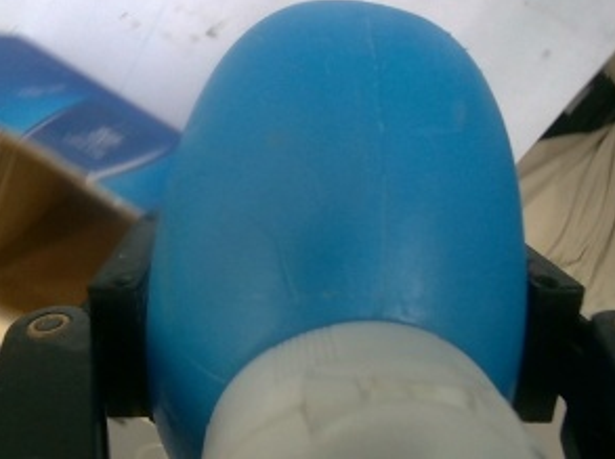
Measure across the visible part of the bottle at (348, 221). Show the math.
Real size ≈ 6.1 cm
Opposite edges: (156, 239), (520, 206)
Apparent size = √((520 - 156)² + (239 - 206)²) = 365 px
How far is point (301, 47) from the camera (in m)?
0.08
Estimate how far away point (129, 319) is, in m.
0.07
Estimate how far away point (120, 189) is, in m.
0.24
